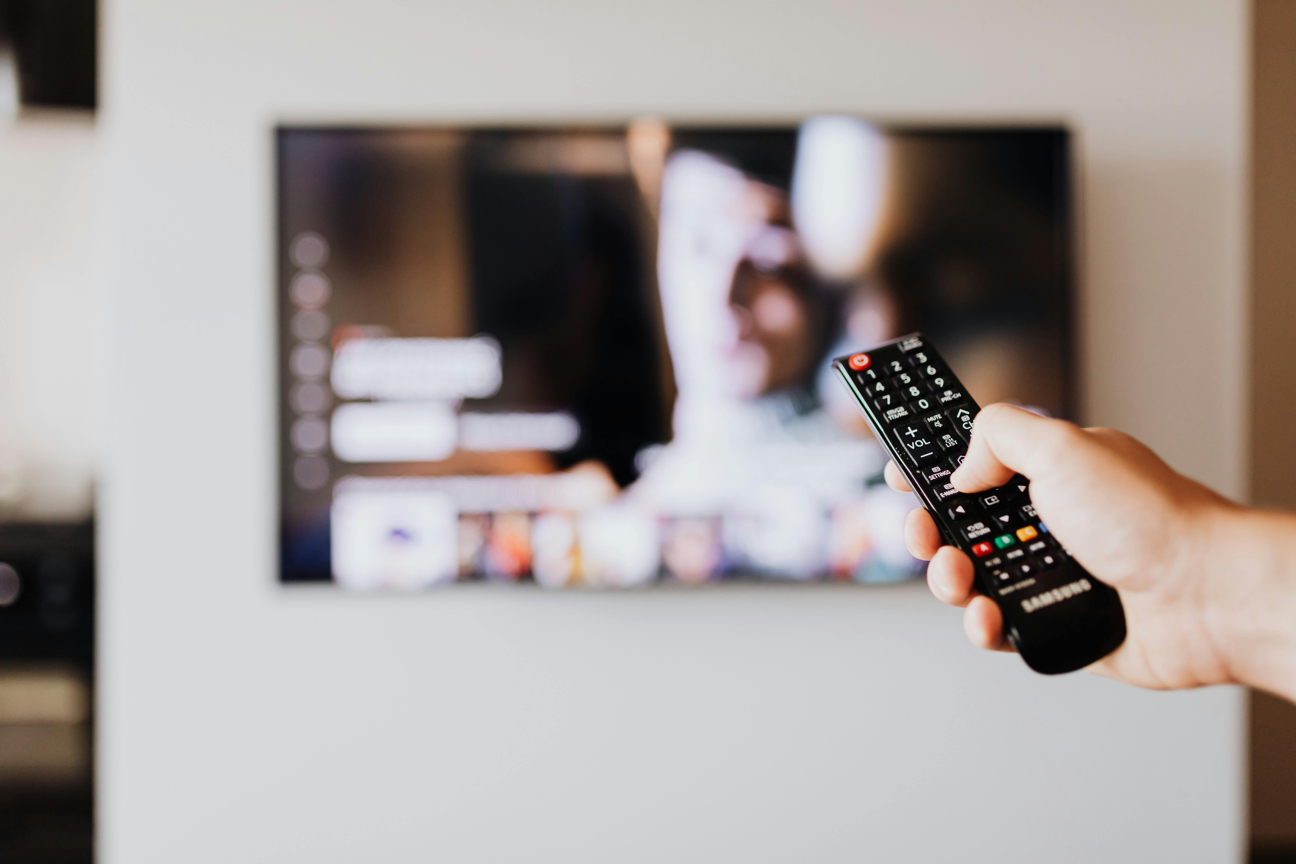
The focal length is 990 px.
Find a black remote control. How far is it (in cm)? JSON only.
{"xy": [989, 517], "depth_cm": 37.6}
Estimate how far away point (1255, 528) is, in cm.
34.9
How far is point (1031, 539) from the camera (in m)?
0.373
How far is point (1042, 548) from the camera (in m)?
0.371
